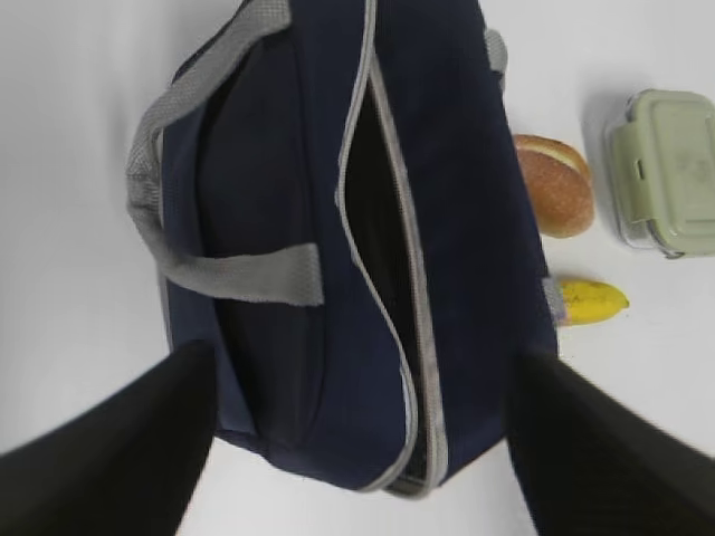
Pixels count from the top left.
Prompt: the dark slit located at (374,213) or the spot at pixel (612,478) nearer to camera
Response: spot at pixel (612,478)

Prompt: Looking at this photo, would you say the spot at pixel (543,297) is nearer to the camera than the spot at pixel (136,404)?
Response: nope

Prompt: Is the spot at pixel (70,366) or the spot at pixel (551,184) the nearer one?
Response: spot at pixel (70,366)

